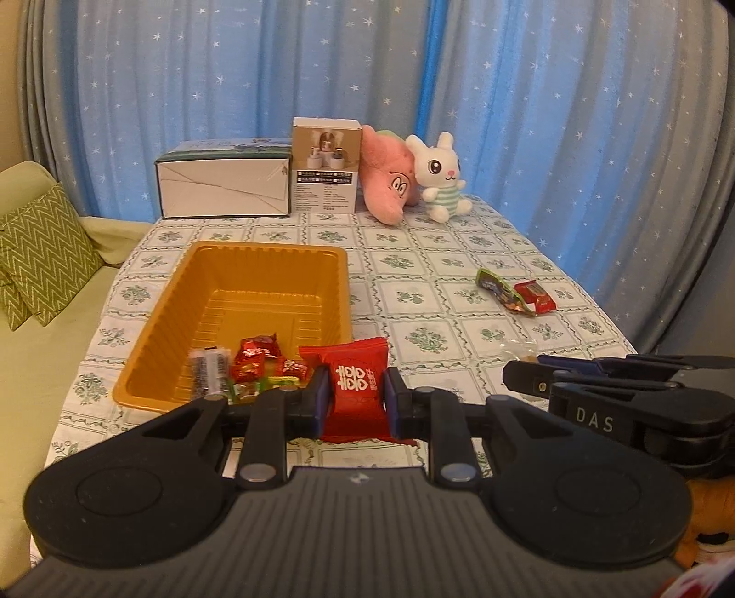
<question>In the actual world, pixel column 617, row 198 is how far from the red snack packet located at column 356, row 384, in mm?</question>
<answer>1208 mm</answer>
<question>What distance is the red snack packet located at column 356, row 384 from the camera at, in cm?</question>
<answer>14.3 cm</answer>
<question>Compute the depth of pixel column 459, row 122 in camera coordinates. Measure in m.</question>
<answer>0.793 m</answer>
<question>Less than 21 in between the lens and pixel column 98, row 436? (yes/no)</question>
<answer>yes</answer>
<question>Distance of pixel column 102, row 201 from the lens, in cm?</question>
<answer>104.7 cm</answer>
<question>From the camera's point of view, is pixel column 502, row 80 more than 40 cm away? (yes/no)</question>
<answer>yes</answer>
